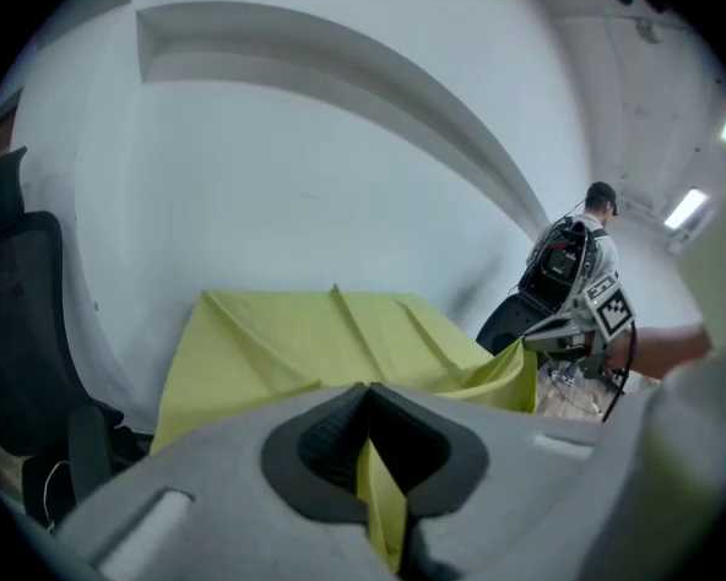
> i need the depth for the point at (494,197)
0.852m
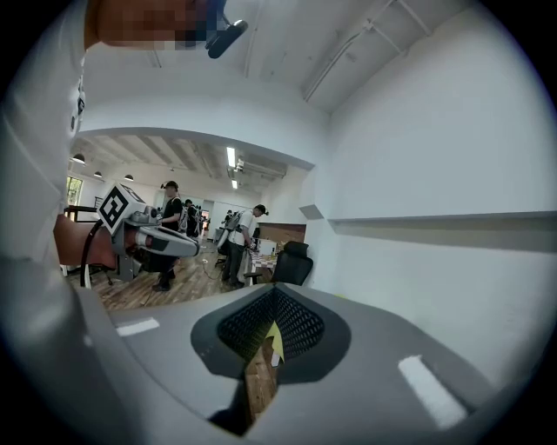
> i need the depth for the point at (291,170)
3.230m
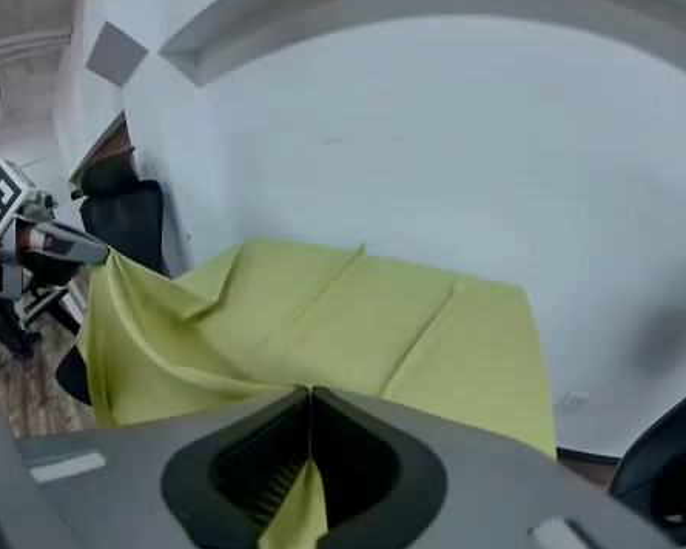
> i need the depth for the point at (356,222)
0.686m
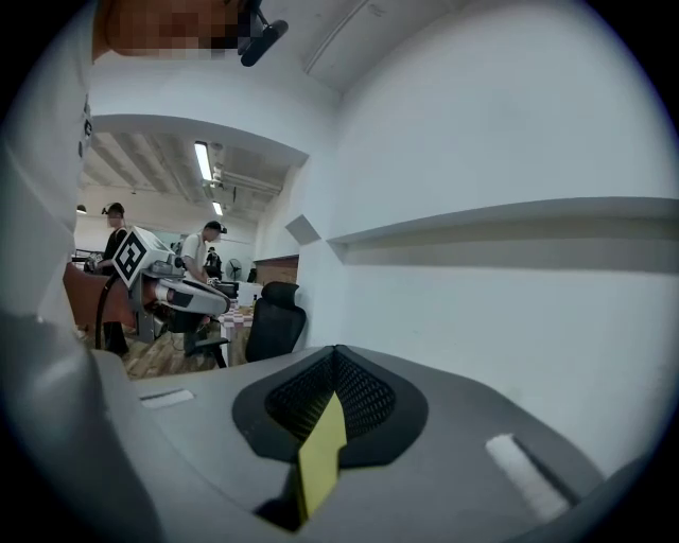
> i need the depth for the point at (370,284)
0.900m
